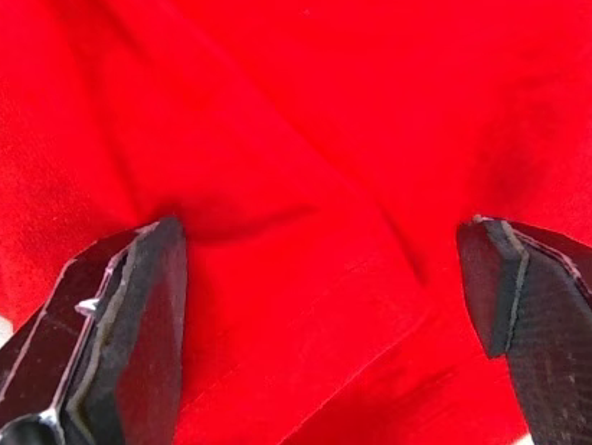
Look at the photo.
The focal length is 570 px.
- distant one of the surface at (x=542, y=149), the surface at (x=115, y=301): The surface at (x=542, y=149)
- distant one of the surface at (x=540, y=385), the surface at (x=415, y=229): The surface at (x=415, y=229)
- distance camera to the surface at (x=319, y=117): 9.9 centimetres
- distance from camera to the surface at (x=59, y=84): 8.3 centimetres
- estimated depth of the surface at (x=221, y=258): 10.0 centimetres
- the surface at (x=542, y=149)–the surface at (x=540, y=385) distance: 4.5 centimetres
